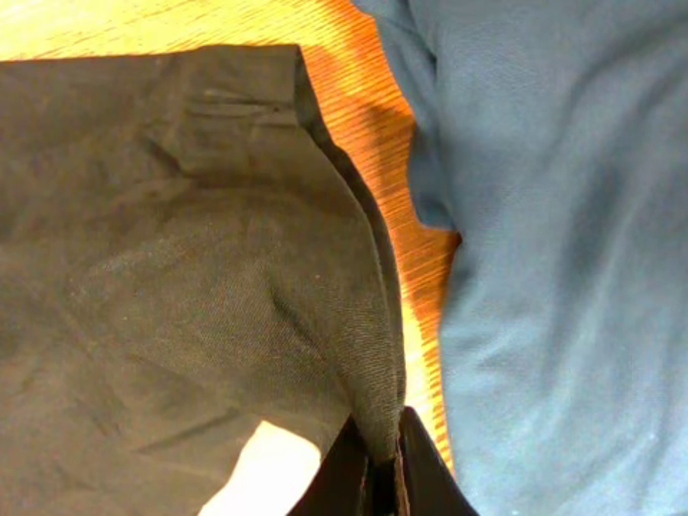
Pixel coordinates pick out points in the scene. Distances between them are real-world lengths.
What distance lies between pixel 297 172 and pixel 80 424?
0.167 m

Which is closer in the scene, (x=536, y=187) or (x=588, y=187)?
(x=536, y=187)

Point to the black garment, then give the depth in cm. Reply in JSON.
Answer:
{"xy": [141, 287], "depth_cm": 23.2}

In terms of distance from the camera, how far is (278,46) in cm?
24.7

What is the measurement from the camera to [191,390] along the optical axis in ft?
0.796

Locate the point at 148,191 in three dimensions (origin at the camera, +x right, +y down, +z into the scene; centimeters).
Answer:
(-9.6, -3.3, 23.7)

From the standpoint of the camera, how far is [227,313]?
0.230 m

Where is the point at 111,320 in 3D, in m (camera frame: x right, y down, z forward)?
(-0.113, 0.030, 0.235)

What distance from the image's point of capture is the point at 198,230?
0.751ft

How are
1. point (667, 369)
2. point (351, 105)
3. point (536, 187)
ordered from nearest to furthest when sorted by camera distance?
point (536, 187)
point (351, 105)
point (667, 369)

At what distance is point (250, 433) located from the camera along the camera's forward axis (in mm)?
252

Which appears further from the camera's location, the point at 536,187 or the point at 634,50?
the point at 634,50

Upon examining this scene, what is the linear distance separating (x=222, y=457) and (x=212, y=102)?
18.6cm

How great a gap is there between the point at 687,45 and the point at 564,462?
27.4cm

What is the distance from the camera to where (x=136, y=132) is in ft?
0.777

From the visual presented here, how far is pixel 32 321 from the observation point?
23.6 cm

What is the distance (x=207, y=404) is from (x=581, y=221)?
9.30 inches

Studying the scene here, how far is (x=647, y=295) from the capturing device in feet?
0.933
